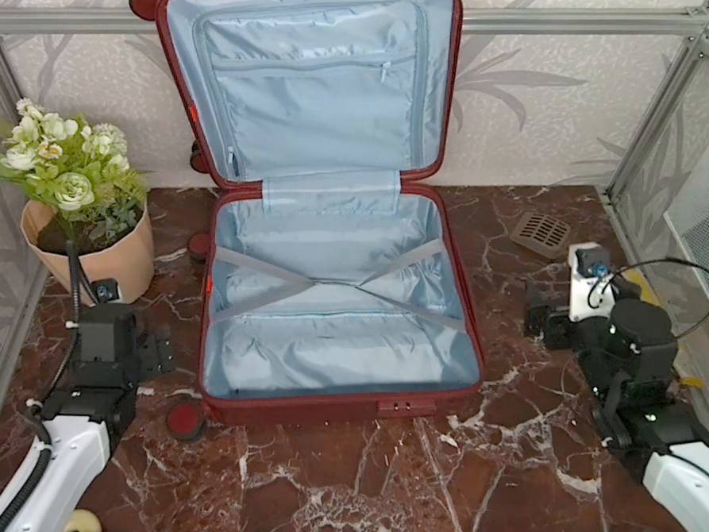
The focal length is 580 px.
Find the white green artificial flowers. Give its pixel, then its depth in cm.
(105, 190), 98.0 cm
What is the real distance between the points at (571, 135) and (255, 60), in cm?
68.2
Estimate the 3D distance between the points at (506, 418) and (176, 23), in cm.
77.9
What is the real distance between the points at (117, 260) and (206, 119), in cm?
27.4
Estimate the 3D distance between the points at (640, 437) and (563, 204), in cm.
72.7
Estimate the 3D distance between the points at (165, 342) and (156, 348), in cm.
2.0
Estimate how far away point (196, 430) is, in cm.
86.3
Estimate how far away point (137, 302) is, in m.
1.061
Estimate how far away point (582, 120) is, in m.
1.153
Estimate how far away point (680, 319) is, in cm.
107.7
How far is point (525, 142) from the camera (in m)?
1.194
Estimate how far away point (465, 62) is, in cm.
105.2
